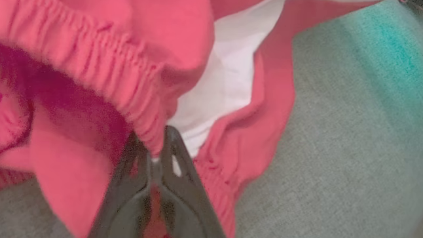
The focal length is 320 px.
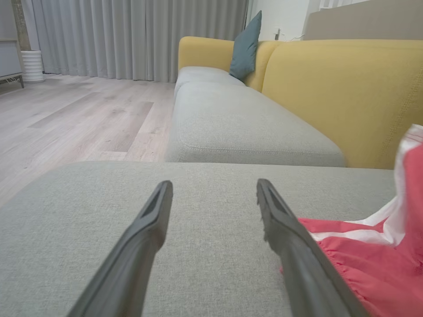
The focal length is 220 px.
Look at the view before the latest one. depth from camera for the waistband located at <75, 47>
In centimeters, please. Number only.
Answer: 7.6
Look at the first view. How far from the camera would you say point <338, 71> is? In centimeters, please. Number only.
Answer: 23.5
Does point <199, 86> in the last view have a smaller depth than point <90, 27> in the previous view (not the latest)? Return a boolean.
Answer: False
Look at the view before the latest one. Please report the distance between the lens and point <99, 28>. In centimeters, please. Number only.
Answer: 8.2
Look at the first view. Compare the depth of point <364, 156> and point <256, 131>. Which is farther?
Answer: point <364, 156>
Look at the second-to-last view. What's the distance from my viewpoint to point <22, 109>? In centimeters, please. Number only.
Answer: 8.8
